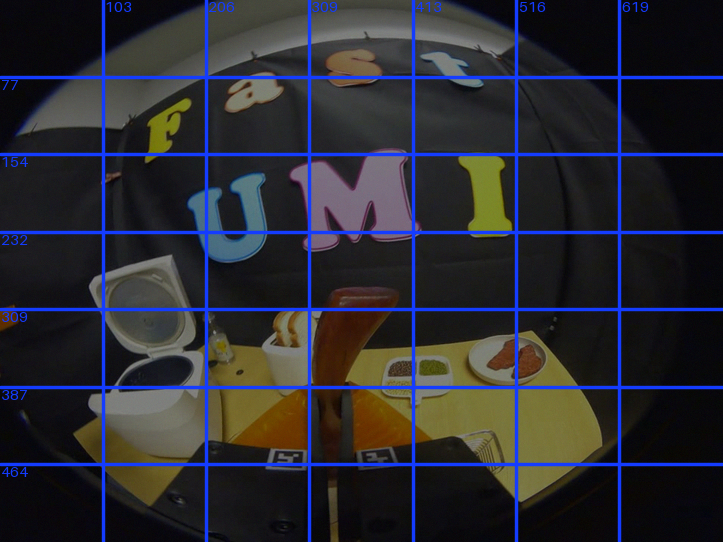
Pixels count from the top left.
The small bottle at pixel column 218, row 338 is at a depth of 59 centimeters.
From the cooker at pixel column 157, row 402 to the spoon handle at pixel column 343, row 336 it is 35 centimeters.
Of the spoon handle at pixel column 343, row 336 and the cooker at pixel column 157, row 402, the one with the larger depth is the cooker.
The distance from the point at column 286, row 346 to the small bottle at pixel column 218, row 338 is 30 centimeters.
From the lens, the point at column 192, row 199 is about 65 centimeters away.
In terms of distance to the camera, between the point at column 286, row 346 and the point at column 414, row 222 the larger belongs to the point at column 414, row 222.
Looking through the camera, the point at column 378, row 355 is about 62 centimeters away.
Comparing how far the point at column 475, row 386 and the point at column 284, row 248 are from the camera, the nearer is the point at column 475, row 386.
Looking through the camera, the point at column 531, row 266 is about 66 centimeters away.
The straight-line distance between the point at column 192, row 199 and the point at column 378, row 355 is 84 centimeters.
